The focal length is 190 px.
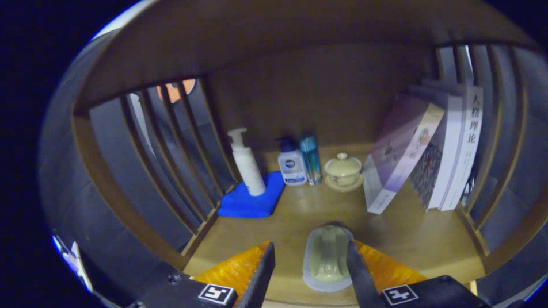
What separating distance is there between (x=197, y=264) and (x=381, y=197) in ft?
1.210

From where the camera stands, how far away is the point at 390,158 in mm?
257

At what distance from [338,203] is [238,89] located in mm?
365

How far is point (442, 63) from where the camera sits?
0.188 metres

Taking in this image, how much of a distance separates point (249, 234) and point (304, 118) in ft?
0.975

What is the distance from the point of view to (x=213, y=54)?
0.249 m

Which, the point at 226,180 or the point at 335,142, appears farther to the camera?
the point at 226,180

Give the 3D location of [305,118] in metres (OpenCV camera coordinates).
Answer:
(0.066, -0.088, 0.389)

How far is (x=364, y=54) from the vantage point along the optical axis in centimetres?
27.9

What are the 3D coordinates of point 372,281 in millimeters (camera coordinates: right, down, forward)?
(46, 75, 62)

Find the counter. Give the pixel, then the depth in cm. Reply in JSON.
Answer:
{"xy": [402, 232], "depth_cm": 22.2}

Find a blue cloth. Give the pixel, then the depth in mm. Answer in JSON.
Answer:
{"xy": [252, 203], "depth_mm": 386}

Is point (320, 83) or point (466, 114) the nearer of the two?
point (466, 114)

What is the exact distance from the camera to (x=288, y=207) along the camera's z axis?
38.1 cm

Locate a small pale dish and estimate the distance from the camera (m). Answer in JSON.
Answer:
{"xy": [327, 258], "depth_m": 0.183}

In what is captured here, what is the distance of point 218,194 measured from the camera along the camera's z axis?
43.7 centimetres

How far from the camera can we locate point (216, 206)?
0.415m

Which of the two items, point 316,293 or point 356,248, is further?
point 316,293

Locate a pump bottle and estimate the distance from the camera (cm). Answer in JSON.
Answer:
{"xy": [246, 164], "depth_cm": 40.9}

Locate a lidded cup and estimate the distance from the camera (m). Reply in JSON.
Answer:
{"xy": [343, 172], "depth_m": 0.350}

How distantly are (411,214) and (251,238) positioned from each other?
11.99 inches

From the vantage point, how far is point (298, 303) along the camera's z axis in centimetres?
16.6
